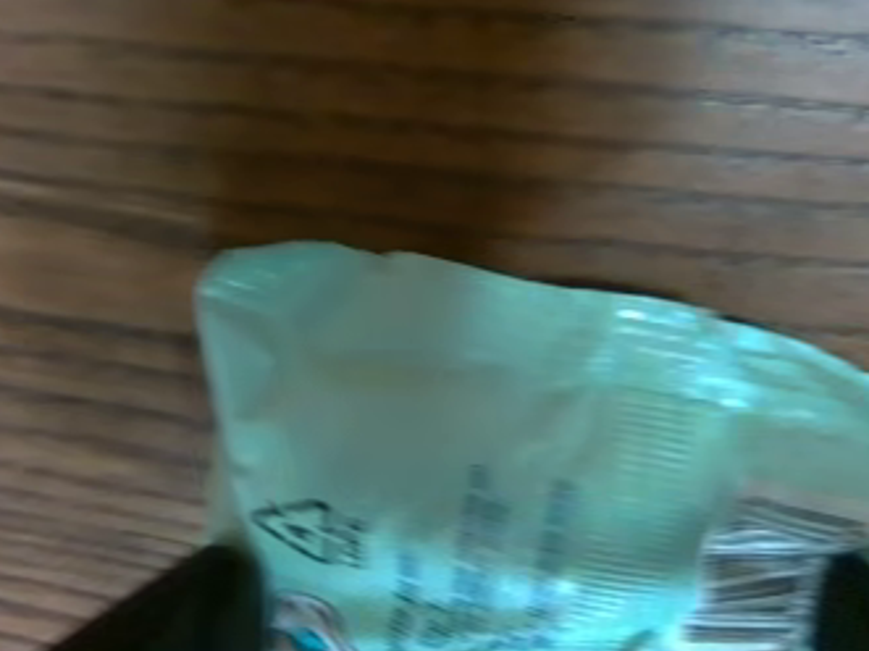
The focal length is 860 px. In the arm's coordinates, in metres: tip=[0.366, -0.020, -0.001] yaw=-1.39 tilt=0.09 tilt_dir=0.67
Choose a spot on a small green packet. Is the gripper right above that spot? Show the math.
Small green packet: at (547, 476)
Where the gripper would land: (521, 594)
Offset right in the image ~ 0.002 m
Offset up in the image ~ 0.017 m
Image right, in the arm's axes = (cos(yaw), sin(yaw)) = (cos(-1.39), sin(-1.39)) = (0.180, -0.984)
Image up, in the arm's axes = (-sin(yaw), cos(yaw)) = (0.984, 0.180)
Move = offset right * image right + offset up * image up = 0.002 * (0.180, -0.984) + 0.017 * (0.984, 0.180) = (0.017, 0.001) m
New position = tip + move = (0.366, -0.020) + (0.017, 0.001) = (0.383, -0.019) m
Distance to move = sqrt(0.017**2 + 0.001**2) = 0.017 m
Lined up (within 0.02 m)? 0.017 < 0.02, so yes
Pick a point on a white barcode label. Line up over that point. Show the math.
White barcode label: at (775, 542)
Where the gripper would land: (521, 594)
Offset right in the image ~ 0.027 m
Offset up in the image ~ 0.009 m
Image right, in the arm's axes = (cos(yaw), sin(yaw)) = (cos(-1.39), sin(-1.39)) = (0.180, -0.984)
Image up, in the arm's axes = (-sin(yaw), cos(yaw)) = (0.984, 0.180)
Move = offset right * image right + offset up * image up = 0.027 * (0.180, -0.984) + 0.009 * (0.984, 0.180) = (0.014, -0.025) m
New position = tip + move = (0.366, -0.020) + (0.014, -0.025) = (0.380, -0.045) m
Distance to move = sqrt(0.014**2 + (-0.025)**2) = 0.029 m
Lined up before the move (within 0.02 m)? 0.029 >= 0.02, so no
